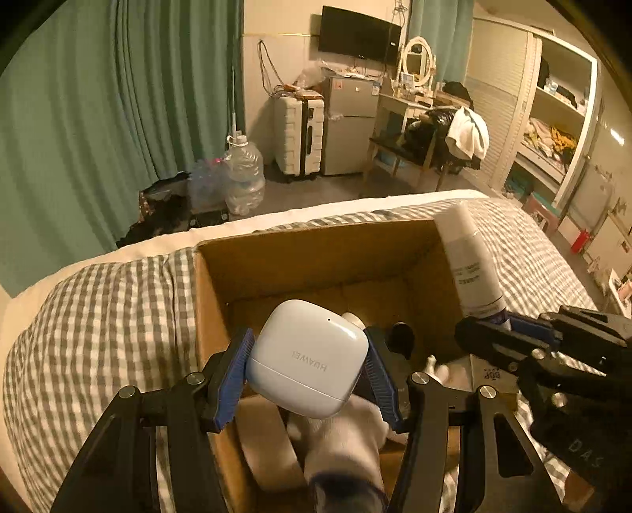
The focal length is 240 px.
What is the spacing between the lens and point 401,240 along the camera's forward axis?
7.74 inches

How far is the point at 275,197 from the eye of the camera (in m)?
1.573

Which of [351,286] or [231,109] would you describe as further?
[231,109]

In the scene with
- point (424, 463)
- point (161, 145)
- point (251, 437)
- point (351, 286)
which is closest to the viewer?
point (424, 463)

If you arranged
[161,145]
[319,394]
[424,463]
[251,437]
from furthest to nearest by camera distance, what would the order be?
[161,145] > [251,437] > [319,394] > [424,463]

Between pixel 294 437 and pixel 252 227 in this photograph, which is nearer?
pixel 294 437

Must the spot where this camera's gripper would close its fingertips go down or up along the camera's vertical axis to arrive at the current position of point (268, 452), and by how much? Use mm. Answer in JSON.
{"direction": "down", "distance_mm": 75}

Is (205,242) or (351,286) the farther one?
(351,286)

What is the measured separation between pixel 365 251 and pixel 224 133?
190.3cm

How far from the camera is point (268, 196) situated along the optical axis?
1.575m

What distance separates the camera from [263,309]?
0.743 feet

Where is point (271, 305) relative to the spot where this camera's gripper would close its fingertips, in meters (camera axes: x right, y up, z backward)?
(-0.034, 0.001, -0.099)

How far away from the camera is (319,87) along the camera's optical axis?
4.413 feet

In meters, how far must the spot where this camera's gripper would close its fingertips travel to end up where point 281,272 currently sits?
0.075

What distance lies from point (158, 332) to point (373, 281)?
0.237 m

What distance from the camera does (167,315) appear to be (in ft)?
0.769

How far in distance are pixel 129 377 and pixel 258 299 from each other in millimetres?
155

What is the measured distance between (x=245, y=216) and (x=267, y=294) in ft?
4.336

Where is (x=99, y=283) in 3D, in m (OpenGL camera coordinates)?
(-0.265, -0.017, -0.223)

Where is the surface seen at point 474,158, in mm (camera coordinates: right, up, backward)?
(876, 587, -955)

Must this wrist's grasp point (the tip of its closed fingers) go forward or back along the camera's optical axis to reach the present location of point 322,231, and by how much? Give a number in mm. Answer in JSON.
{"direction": "forward", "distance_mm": 27}

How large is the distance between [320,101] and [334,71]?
0.335m

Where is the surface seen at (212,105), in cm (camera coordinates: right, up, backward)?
(-71.8, 123.9, -141.7)

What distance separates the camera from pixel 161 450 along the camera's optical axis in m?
0.139

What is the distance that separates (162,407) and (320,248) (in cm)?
14.3

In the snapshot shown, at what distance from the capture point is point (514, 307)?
248 millimetres

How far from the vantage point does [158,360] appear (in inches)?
7.71
